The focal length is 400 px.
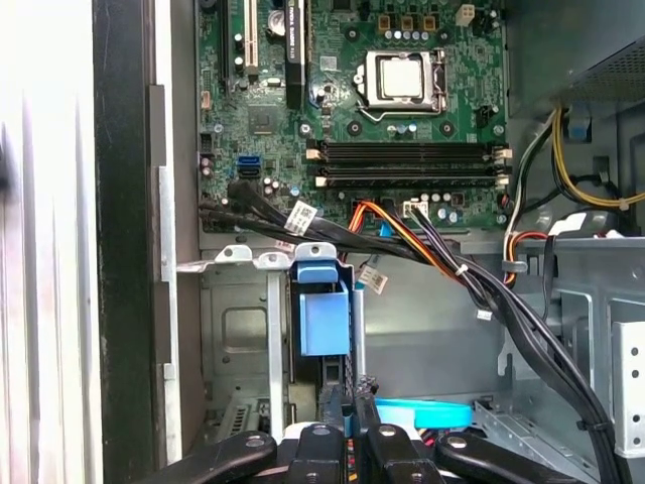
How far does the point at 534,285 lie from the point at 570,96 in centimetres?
14.1

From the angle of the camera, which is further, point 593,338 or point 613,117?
point 613,117

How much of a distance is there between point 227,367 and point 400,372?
0.142 meters

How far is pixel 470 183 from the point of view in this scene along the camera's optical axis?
30.7 centimetres

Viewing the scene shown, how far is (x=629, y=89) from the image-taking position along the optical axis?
277 mm

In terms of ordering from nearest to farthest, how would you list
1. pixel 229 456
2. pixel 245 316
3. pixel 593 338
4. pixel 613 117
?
pixel 229 456 < pixel 593 338 < pixel 245 316 < pixel 613 117

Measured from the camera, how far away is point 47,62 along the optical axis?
0.307 m

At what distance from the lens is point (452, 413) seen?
0.170 metres

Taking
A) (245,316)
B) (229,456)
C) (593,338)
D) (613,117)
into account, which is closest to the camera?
(229,456)

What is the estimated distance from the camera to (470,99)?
32.0 centimetres

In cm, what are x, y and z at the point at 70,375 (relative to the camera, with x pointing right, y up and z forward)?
(-19.8, -10.1, 30.9)

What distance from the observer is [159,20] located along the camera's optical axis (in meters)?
0.153

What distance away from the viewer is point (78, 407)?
30.9 centimetres

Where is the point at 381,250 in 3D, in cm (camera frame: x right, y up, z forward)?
(3.8, -0.3, 25.9)

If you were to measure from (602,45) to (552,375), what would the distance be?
193mm

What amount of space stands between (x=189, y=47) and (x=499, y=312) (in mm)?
278

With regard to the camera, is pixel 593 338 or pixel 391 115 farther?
pixel 391 115

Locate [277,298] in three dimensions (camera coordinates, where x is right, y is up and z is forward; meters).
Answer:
(-0.019, -0.022, 0.170)

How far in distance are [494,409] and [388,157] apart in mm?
222

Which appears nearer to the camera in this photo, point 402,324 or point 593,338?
point 593,338

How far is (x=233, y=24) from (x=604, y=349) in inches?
13.01

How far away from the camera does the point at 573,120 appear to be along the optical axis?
337 mm

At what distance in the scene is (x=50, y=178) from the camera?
30.8 centimetres
